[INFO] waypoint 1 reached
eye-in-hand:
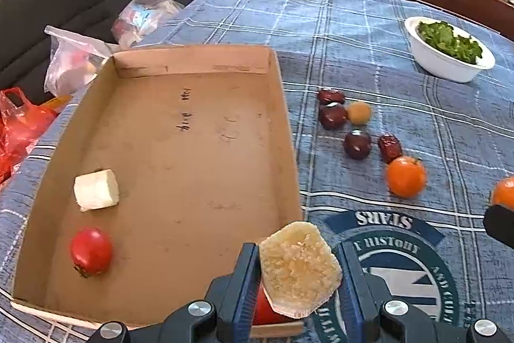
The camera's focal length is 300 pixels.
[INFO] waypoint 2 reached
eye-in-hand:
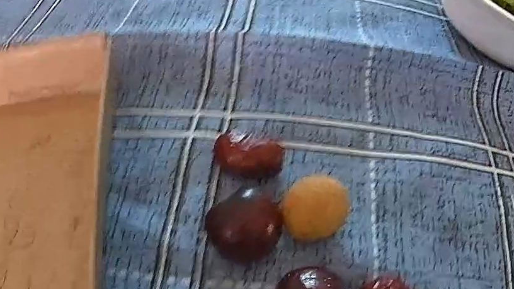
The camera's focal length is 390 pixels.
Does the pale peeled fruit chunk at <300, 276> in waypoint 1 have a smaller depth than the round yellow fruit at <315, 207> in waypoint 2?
yes
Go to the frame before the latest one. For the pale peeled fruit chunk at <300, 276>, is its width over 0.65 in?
yes
